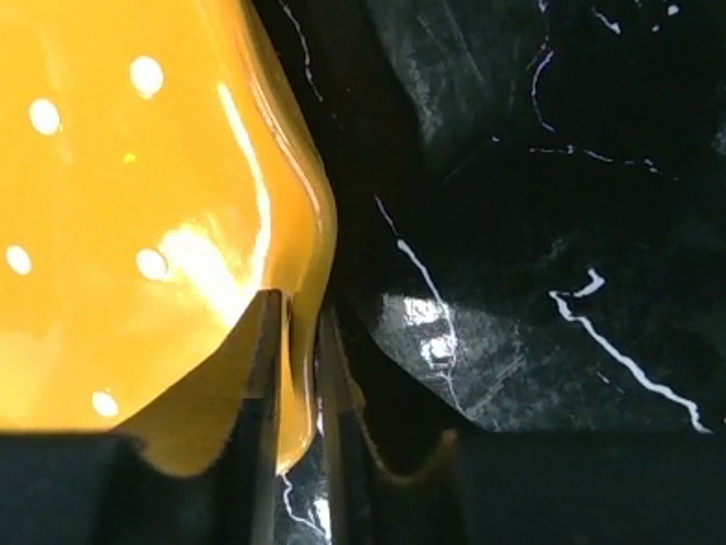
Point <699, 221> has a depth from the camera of 12.9cm.
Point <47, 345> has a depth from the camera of 19.0cm.
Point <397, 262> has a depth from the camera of 15.3cm.
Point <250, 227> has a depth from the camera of 15.0cm.
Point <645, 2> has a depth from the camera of 11.7cm.
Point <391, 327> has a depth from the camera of 16.1cm.
